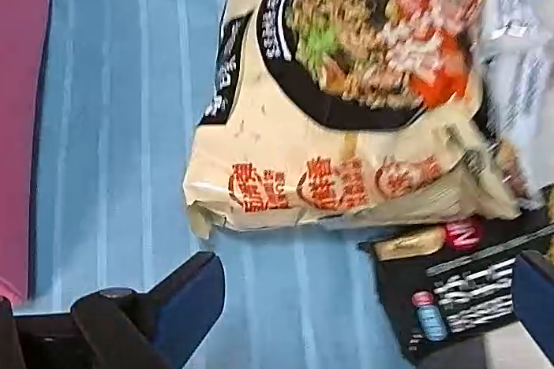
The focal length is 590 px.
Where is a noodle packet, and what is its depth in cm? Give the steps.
Pixel: (347, 102)
Edge pixels: (210, 103), (482, 84)
Apparent size = sqrt((482 - 210)^2 + (103 - 84)^2) = 273 px
Real size: about 12.0 cm
Depth = focal length * real size / apparent size = 590 * 12.0 / 273 = 25.9 cm
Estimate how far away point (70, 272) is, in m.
0.25
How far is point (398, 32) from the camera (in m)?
0.27
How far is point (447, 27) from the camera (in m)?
0.27
